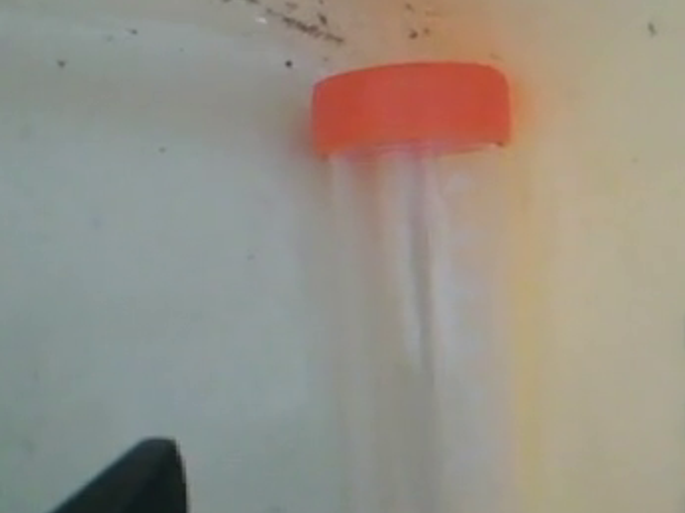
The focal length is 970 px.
How far away from the viewer does point (x=171, y=36) sit, in cm? Answer in JSON.
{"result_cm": 16.6}

the camera and point (x=311, y=80) more than 30 cm apart? Answer in JSON.
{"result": false}

Estimate depth: point (x=353, y=296). (Unit: cm) Answer in JSON.
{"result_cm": 17.0}

From the viewpoint of this shot, is point (x=246, y=442) under 7 cm away? Answer in JSON.
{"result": false}

Find the real distance, not the image one, between point (x=290, y=506) and point (x=353, y=296). (Unit: cm) Answer in JSON.
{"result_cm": 3.7}

I need to know: is point (x=290, y=506) over 10 cm from the camera? Answer in JSON.
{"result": true}

From this vantage point, how far off is point (x=88, y=0), in cm? Answer in JSON.
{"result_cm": 16.3}

Measure point (x=88, y=0) to point (x=246, y=442), straight line. (Unit: cm) Answer in JSON.
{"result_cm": 7.6}

